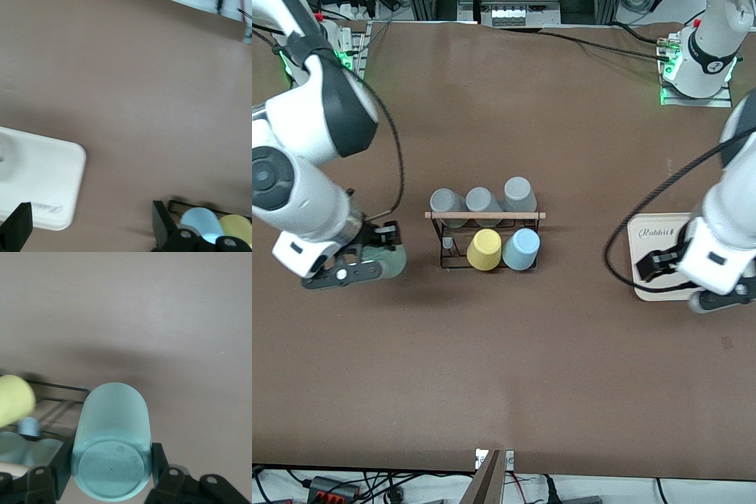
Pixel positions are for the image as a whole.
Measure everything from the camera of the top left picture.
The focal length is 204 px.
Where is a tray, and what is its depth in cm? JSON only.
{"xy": [41, 183], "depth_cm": 48.5}
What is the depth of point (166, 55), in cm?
46.5
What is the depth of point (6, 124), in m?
0.47
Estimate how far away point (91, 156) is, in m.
0.48
